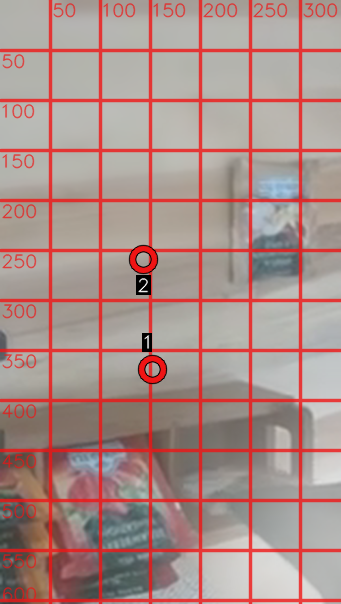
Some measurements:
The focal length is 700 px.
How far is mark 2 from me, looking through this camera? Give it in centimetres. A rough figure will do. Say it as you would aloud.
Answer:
forty-one centimetres
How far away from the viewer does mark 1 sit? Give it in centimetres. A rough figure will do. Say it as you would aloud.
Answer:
forty-two centimetres
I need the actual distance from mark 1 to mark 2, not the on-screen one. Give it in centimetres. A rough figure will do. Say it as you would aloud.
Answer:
seven centimetres
